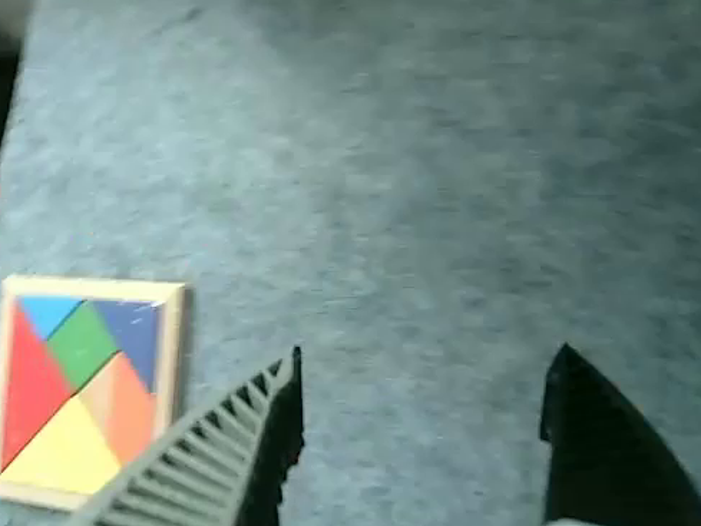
the spot at x=300, y=49 distance to camera: 269 millimeters
the spot at x=15, y=495 range from camera: 328 millimeters
the spot at x=611, y=116 camera range: 244 millimeters
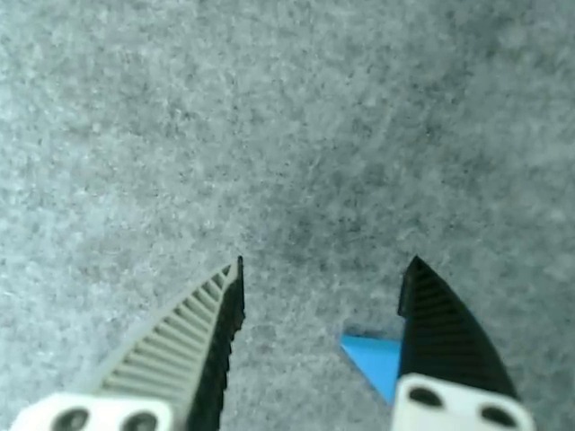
the spot at x=276, y=276 distance to camera: 142 millimeters
the spot at x=270, y=187 range from camera: 137 millimeters
the spot at x=491, y=321 camera range: 140 millimeters
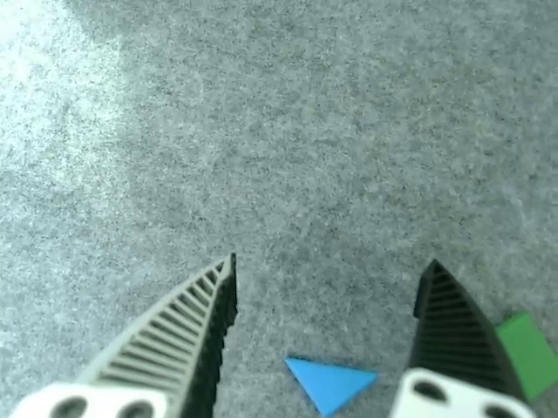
the spot at x=216, y=228 distance to camera: 191 millimeters
the spot at x=288, y=73 range from camera: 197 millimeters
the spot at x=96, y=92 camera range: 192 millimeters
